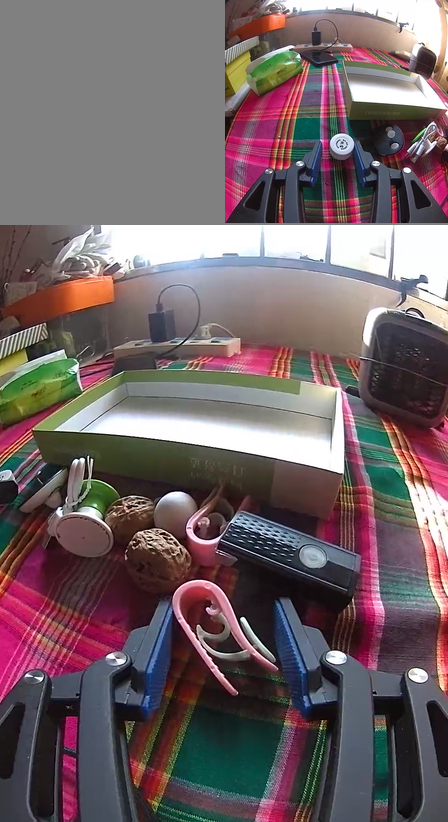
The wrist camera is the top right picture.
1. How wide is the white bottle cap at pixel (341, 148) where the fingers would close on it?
around 26 mm
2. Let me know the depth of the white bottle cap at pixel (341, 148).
around 110 mm
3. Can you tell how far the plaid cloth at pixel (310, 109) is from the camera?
around 166 mm
